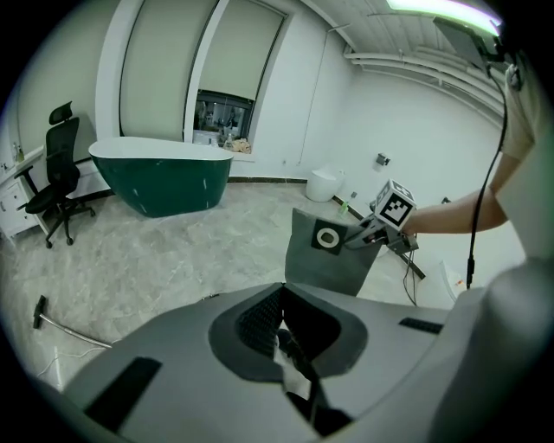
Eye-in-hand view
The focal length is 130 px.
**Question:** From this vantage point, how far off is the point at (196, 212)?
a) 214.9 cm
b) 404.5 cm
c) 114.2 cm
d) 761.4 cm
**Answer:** c

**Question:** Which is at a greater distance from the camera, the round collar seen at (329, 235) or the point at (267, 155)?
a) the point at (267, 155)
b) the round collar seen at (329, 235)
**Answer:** a

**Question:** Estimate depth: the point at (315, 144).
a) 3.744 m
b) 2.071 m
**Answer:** b

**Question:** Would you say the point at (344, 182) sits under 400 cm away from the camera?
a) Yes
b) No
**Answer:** a

